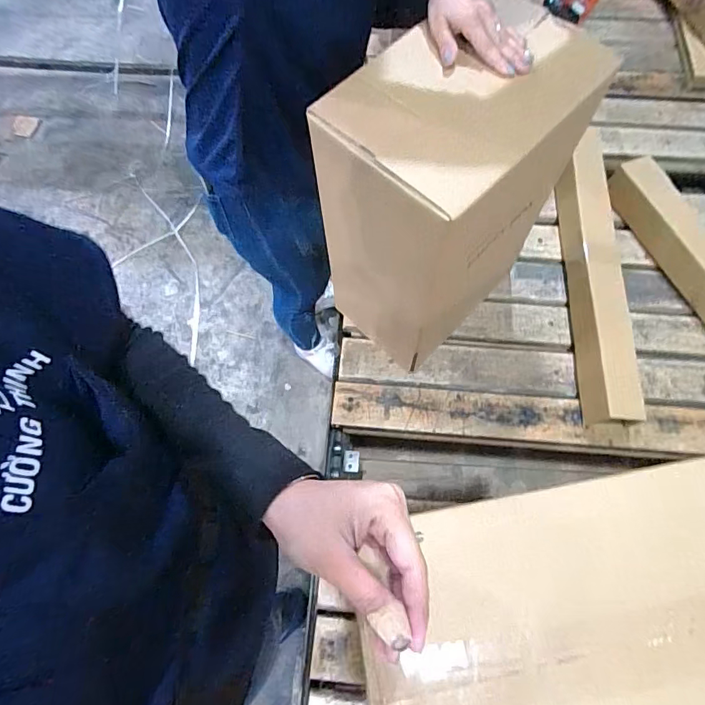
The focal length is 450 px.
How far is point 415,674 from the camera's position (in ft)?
1.000

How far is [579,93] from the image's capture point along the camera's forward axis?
505 mm

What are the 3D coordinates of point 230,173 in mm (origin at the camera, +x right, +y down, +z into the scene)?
(-180, -266, 683)

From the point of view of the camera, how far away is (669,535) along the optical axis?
0.328m

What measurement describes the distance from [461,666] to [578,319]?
2.547ft

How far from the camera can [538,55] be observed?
542 mm

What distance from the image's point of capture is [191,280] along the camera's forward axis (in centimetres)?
171.1

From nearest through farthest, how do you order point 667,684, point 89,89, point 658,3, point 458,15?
point 667,684, point 458,15, point 658,3, point 89,89

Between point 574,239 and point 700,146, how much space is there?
1.570ft

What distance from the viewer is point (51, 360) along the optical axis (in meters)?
0.236

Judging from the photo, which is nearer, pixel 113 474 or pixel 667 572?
pixel 113 474

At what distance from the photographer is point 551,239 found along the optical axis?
3.239 ft

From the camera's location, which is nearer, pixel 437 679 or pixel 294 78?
pixel 437 679

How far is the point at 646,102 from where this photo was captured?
1.135m

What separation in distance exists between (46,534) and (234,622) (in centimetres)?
27.6

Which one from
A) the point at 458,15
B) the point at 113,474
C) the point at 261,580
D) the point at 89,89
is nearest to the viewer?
the point at 113,474

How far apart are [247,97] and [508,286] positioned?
2.008ft

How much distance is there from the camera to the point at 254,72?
0.585 metres

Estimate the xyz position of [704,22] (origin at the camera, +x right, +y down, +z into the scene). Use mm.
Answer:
(880, -823, 1116)

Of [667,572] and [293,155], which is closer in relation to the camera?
[667,572]

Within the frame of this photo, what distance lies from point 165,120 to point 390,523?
7.405 feet

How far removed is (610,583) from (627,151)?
1.121 meters

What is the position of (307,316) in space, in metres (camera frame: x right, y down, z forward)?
(-0.112, -0.093, 1.161)
